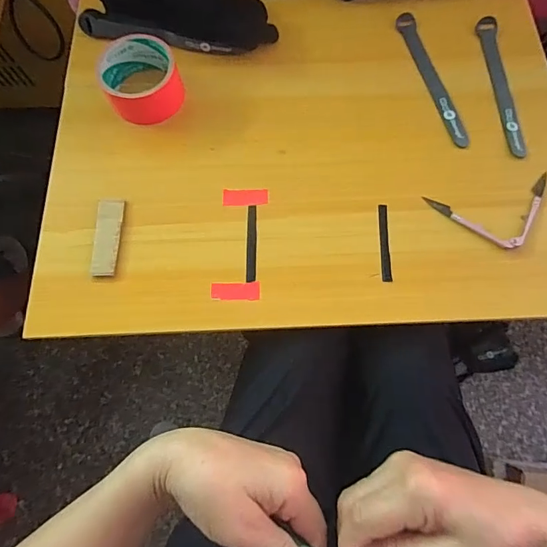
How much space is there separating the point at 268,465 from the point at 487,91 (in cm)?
47.4

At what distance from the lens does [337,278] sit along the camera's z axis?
429 millimetres

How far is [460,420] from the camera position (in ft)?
1.424

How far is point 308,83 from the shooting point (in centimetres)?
49.8

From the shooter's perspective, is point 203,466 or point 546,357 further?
point 546,357

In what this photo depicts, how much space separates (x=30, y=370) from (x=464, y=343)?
0.937m

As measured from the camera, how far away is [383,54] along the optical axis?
1.616 ft

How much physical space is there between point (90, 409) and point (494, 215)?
0.893 m

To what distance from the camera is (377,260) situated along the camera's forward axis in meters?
0.427

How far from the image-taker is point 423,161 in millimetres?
469

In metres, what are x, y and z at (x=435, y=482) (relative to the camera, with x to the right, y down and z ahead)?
(0.098, 0.125, 0.258)

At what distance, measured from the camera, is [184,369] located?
3.147ft

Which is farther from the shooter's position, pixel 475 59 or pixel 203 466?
pixel 475 59

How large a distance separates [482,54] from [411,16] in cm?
10.2

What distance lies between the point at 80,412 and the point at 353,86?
2.865 ft

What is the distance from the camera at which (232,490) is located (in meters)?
0.275

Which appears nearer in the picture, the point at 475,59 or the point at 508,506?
the point at 508,506

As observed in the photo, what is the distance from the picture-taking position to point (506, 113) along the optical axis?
0.465 metres

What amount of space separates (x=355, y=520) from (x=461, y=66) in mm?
500

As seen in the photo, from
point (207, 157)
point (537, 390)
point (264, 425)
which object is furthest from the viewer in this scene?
point (537, 390)

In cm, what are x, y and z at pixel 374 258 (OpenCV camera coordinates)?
(10.6, -1.7, 42.8)

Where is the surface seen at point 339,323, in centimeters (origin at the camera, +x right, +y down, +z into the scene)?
(6.8, 4.9, 42.2)

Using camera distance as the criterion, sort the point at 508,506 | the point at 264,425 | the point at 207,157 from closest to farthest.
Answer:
the point at 508,506, the point at 264,425, the point at 207,157
